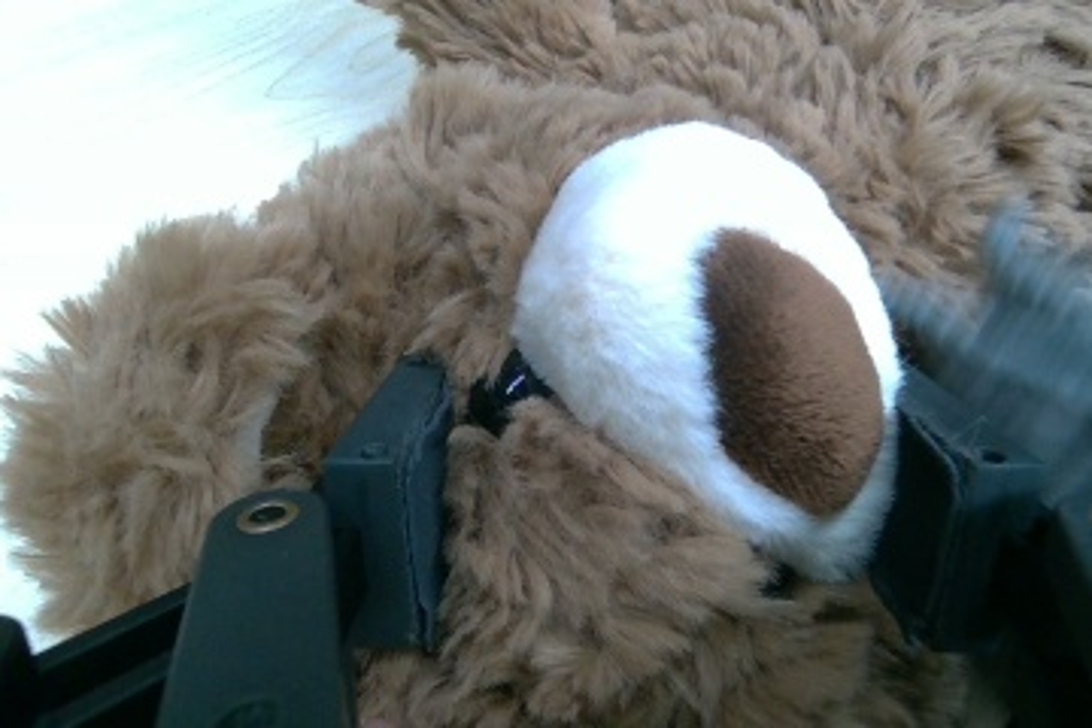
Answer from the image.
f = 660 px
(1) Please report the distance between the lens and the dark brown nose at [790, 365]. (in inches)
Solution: 3.2
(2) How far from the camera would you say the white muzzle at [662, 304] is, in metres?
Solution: 0.083
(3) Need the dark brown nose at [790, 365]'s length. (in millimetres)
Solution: 34
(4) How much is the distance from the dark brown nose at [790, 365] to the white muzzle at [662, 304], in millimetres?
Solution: 17
